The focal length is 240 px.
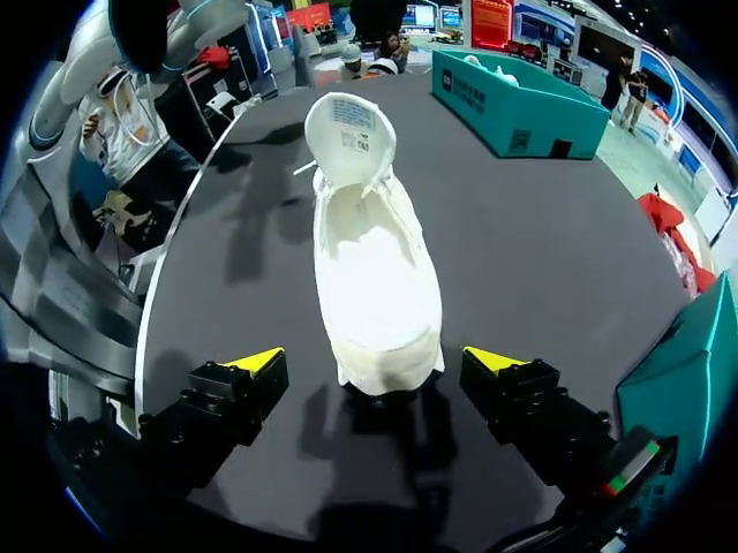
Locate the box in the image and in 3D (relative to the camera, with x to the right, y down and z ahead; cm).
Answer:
[519, 121], at (23.5, -23.2, 29.4)

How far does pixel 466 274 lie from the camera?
0.817 ft

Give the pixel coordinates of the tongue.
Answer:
[348,121]

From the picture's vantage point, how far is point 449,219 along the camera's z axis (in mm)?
292

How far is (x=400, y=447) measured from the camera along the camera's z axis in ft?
0.550

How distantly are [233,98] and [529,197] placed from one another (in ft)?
7.954

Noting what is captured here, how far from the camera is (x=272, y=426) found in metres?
0.183

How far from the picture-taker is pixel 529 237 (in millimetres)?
265

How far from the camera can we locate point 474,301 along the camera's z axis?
0.232m

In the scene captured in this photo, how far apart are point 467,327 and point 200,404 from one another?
22.1cm

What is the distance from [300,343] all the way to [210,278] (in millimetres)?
174

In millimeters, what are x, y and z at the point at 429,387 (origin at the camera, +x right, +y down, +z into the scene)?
(49, 110, 194)

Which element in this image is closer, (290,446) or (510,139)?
(290,446)

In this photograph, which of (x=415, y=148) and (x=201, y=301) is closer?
(x=201, y=301)

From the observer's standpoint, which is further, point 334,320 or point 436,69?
point 436,69

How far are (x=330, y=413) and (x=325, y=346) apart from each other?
0.066m

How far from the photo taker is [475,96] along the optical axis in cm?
35.8

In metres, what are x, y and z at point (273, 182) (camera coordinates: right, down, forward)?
(-0.171, -0.140, 0.377)

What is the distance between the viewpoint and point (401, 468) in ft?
0.513
